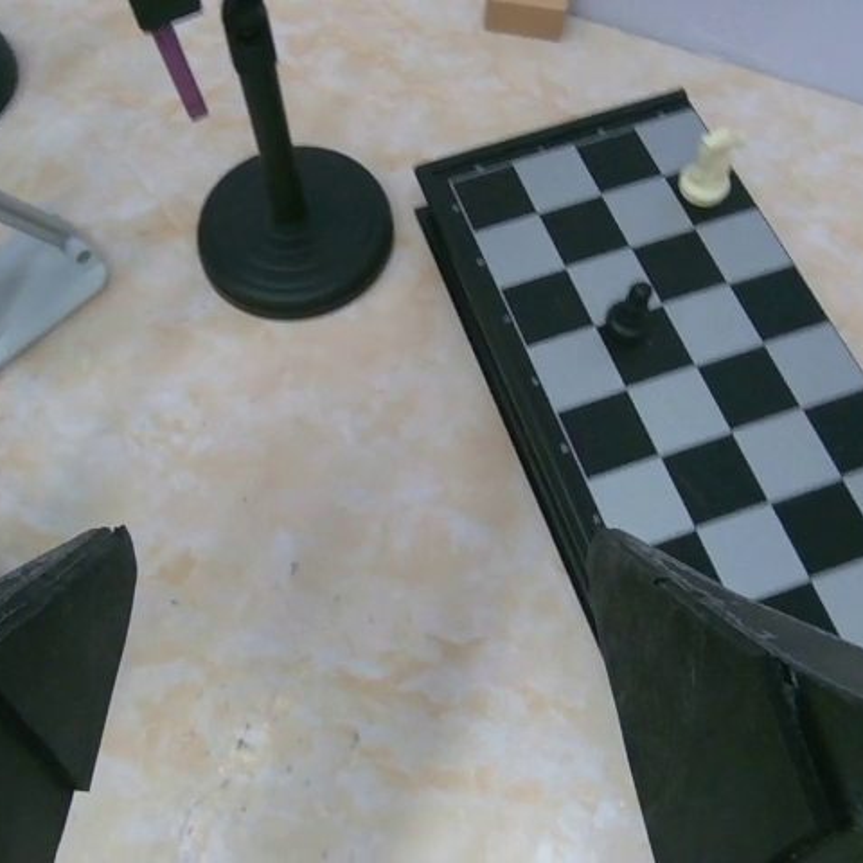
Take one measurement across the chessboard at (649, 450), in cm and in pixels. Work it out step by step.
Actual span ~ 16.5 cm
Opposite edges: (545, 516), (839, 331)
Apparent span = sqrt((839 - 545)**2 + (516 - 331)**2) = 347 px
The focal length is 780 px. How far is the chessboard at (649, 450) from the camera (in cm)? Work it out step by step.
Distance = focal length * actual span / apparent span = 780 * 16.5 / 347 = 37.1 cm
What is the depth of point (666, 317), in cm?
37.7
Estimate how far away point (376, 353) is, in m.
0.42
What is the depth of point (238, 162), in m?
0.47
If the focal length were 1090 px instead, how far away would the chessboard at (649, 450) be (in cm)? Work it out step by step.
Distance = focal length * actual span / apparent span = 1090 * 16.5 / 347 = 51.8 cm
